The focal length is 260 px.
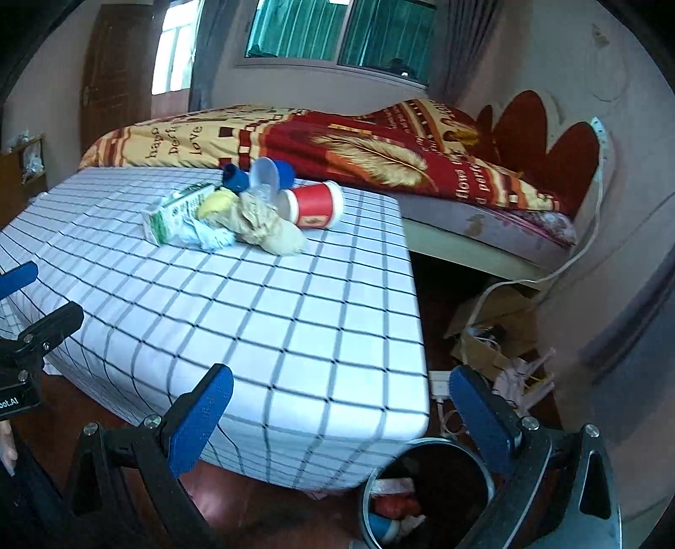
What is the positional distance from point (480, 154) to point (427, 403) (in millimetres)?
1388

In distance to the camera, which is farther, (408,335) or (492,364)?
(492,364)

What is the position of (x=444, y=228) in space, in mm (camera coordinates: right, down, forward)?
(295, -179, 682)

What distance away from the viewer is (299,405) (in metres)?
0.185

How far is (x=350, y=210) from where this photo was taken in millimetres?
467

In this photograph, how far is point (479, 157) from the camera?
1093mm

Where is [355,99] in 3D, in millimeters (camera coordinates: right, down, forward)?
(111, -1452, 1569)

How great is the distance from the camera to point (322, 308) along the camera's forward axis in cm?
26.6

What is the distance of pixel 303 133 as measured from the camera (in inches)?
23.57

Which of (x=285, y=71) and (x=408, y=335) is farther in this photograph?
(x=285, y=71)

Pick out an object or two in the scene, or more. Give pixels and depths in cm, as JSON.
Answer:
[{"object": "carton", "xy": [173, 216], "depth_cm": 30.1}, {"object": "black trash bin", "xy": [426, 494], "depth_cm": 42.1}]

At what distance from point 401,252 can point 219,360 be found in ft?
0.966

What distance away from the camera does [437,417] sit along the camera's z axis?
24.56 inches

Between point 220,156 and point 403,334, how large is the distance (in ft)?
2.105

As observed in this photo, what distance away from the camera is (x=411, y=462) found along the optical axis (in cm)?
42.8

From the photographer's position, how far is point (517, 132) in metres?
0.954

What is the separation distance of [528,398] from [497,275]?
1.458 feet

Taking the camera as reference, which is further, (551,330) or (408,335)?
(551,330)
